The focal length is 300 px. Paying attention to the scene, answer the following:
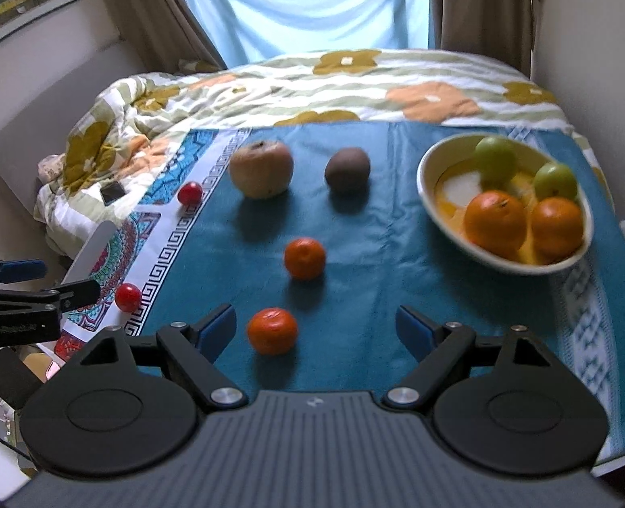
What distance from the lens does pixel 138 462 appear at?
0.034 meters

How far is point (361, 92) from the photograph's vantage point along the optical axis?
2.722 ft

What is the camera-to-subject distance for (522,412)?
1.74 inches

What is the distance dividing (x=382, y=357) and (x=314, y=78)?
1.057m

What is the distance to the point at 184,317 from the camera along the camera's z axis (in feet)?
0.861

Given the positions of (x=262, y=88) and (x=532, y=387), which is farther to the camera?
(x=262, y=88)

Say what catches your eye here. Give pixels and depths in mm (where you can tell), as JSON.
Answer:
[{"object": "cream bowl", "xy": [431, 199]}, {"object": "blue cloth", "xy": [390, 272], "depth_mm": 252}, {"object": "kiwi", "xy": [347, 169], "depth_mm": 301}, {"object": "brownish apple", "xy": [261, 169], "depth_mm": 300}]

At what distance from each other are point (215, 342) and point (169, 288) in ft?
0.702

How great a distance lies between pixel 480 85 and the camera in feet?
2.552

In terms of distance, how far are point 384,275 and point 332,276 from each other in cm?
4.5

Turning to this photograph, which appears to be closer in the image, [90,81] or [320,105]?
[320,105]

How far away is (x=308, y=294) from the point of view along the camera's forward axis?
0.256 meters

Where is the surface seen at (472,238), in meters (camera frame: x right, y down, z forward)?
(0.132, -0.011, 0.223)

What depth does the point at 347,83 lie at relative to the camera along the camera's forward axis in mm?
893

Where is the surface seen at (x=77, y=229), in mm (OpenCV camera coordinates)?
(-709, -62, 701)

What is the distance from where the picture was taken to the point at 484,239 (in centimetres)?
21.3

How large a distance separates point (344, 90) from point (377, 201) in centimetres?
72.7

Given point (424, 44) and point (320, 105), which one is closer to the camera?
point (320, 105)
